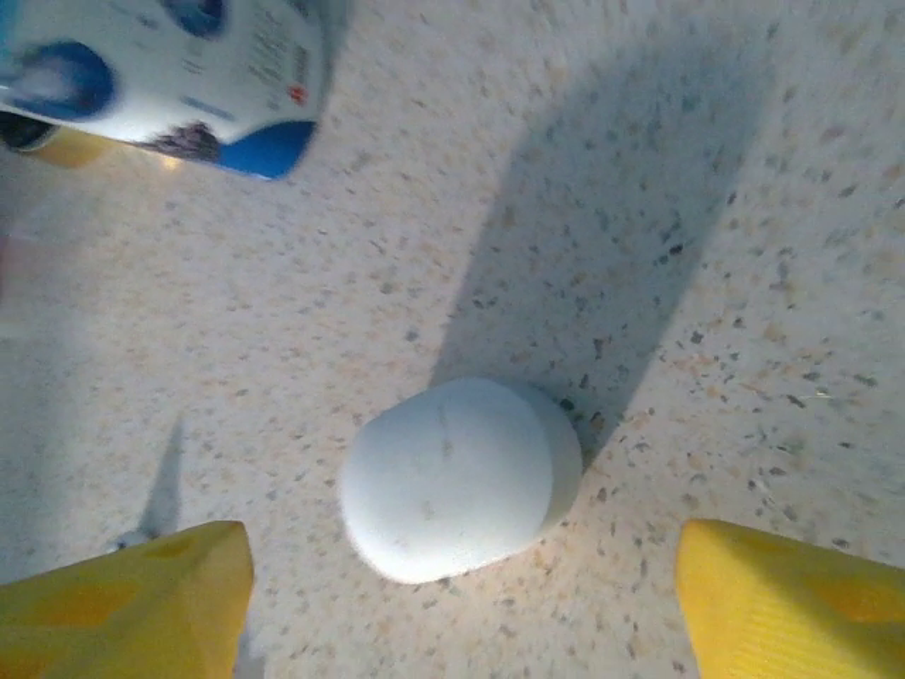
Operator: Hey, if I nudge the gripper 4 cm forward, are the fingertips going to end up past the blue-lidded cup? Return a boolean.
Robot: False
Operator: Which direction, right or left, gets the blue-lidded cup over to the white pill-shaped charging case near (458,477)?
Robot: right
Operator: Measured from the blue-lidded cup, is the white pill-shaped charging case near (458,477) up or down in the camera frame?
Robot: down
